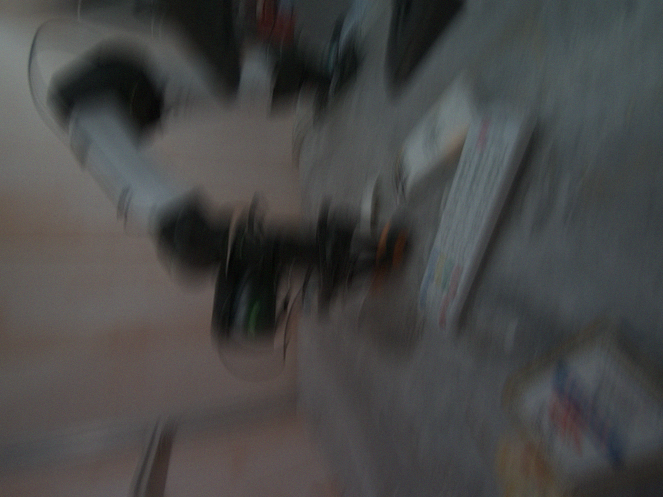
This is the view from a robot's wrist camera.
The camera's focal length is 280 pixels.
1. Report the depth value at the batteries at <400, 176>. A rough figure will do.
36 cm
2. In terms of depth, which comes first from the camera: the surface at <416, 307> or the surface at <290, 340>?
the surface at <416, 307>
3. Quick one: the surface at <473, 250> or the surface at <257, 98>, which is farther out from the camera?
the surface at <257, 98>
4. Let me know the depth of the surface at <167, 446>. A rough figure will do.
70 cm
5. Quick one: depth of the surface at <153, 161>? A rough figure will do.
33 cm
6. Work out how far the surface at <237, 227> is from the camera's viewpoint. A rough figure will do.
34 cm
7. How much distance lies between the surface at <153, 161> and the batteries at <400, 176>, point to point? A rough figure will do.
31 cm
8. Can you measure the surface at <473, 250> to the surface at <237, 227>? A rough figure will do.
25 cm
